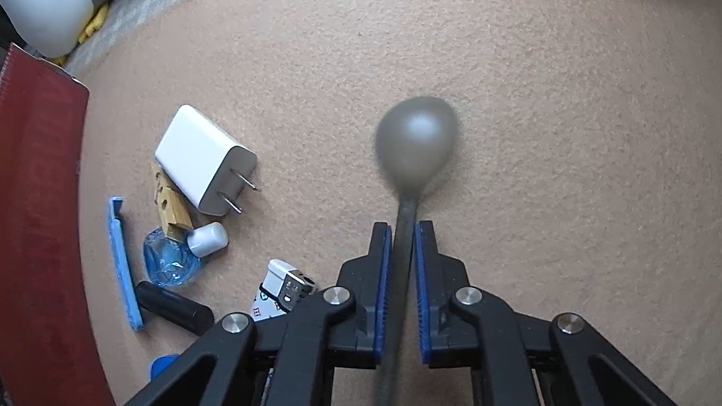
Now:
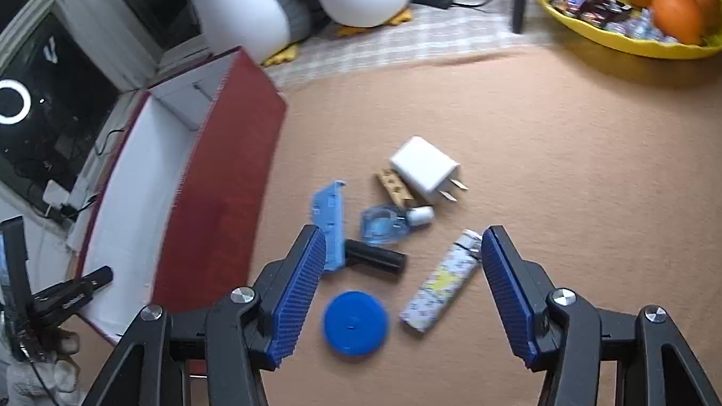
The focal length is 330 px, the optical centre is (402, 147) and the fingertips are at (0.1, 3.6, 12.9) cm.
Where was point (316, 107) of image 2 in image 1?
[109, 85]
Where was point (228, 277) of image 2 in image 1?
[68, 343]
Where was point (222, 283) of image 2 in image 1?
[63, 352]
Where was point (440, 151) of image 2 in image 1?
[216, 124]
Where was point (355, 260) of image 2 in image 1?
[150, 314]
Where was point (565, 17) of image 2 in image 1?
out of view
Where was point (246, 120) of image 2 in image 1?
[29, 136]
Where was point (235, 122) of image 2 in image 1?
[15, 148]
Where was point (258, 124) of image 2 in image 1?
[46, 134]
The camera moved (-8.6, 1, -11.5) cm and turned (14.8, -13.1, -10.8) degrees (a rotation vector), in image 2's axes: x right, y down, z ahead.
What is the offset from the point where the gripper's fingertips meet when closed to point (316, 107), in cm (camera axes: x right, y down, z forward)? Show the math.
Same point in image 1: (109, 85)
Lens distortion: too large to triangulate
Depth ≈ 36.3 cm
Right of the camera ≈ -9.7 cm
Down from the camera ≈ -4.4 cm
From the fingertips = (right, down, depth) - fingertips = (-9.7, -4.4, 36.3) - (0.1, 3.6, 12.9) = (-9.8, -8.0, 23.4) cm
If I closed now, would that point be between the fingertips? no
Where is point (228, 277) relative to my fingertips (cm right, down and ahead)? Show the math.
Same point in image 1: (68, 343)
Lens distortion: too large to triangulate
Depth ≈ 23.8 cm
Right of the camera ≈ -14.8 cm
Down from the camera ≈ 11.1 cm
From the fingertips = (right, down, depth) - fingertips = (-14.8, 11.1, 23.8) - (0.1, 3.6, 12.9) = (-14.9, 7.5, 10.9) cm
If I closed now, would that point be between the fingertips? no
